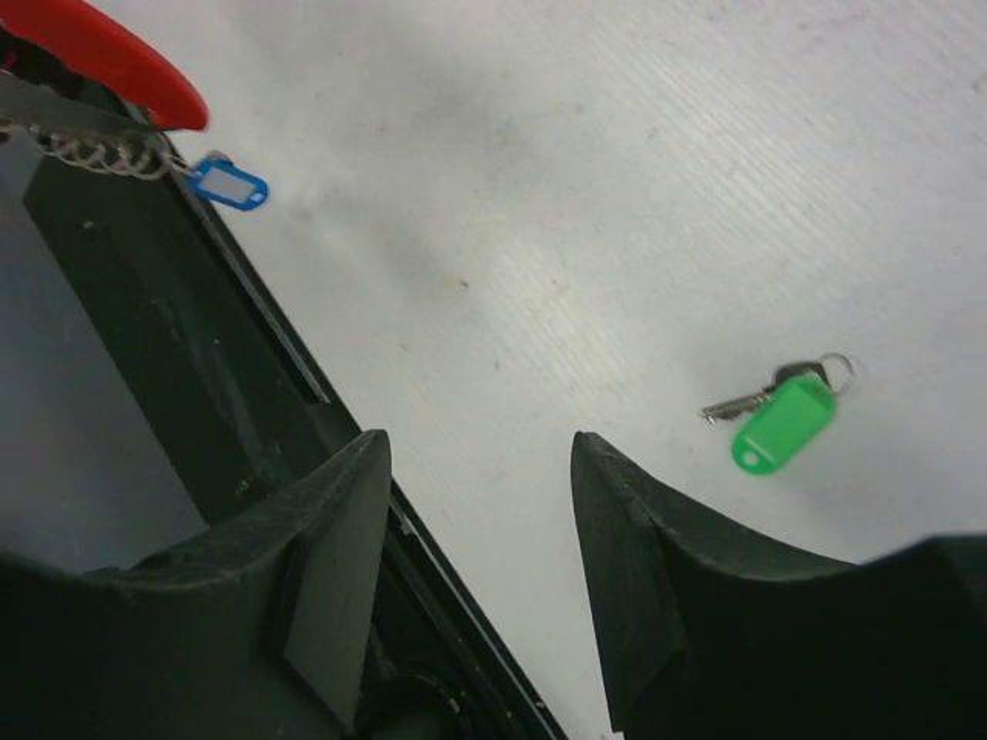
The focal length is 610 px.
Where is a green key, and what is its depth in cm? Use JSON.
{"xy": [799, 409], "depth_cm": 24.5}
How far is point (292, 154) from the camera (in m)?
0.365
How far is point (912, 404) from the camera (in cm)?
23.1
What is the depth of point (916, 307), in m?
0.228
